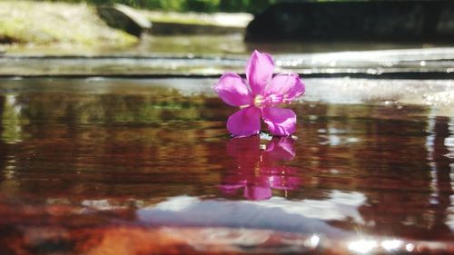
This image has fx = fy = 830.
Quick check: the pink flower at 260,98 wider than 0.06 metres?
Answer: nope
Looking at the picture, what's the actual width of the flower petal at 259,72? Roughly is fine.
Answer: around 0.01 metres
camera to the flower petal at 259,72 distance pls
Roughly is fine.
Answer: around 0.35 metres
What distance is there between the flower petal at 259,72 and the pink flower at 260,98? Roughly is fine.
Answer: around 0.01 metres
